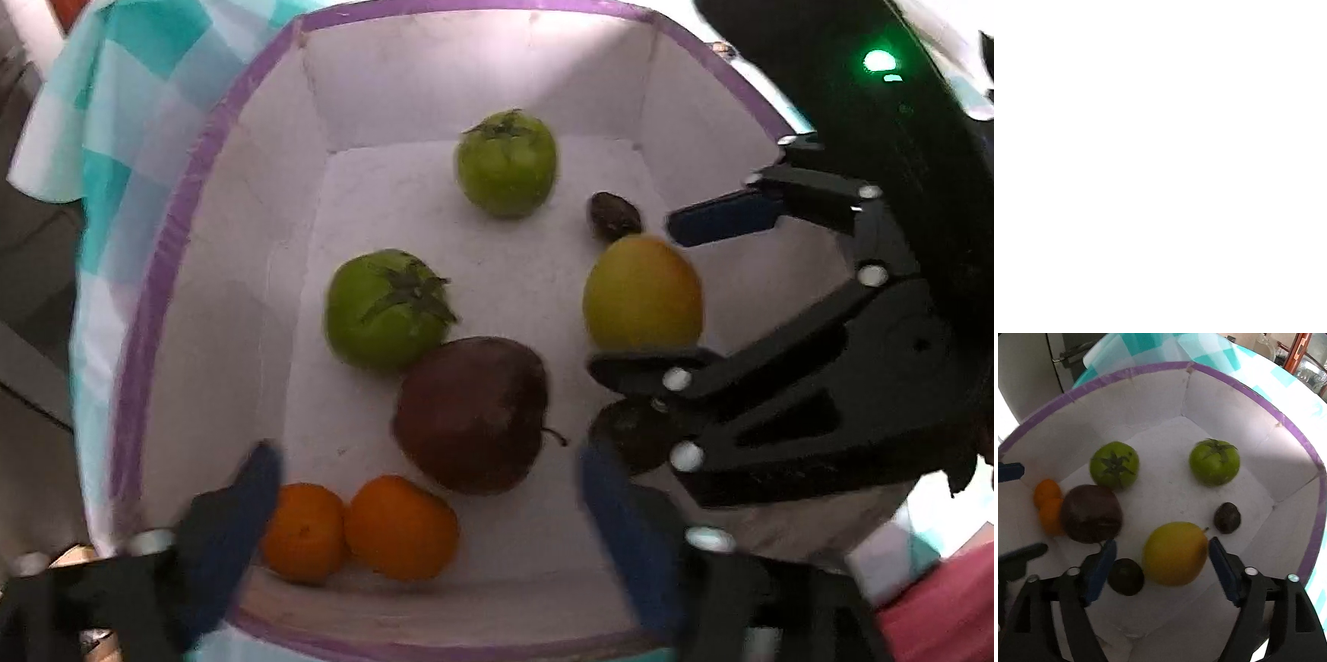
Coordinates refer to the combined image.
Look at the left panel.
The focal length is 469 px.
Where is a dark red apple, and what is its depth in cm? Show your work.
Position in the image: (473, 415)
Edge pixels: (398, 396), (546, 431)
Span in pixels = √((546 − 398)² + (431 − 396)²) = 152 px
True span ≈ 5.6 cm
Distance = focal length × true span / span in pixels = 469 × 5.6 / 152 = 17.3 cm
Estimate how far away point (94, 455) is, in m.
0.183
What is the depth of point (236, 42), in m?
0.227
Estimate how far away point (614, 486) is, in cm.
9.1
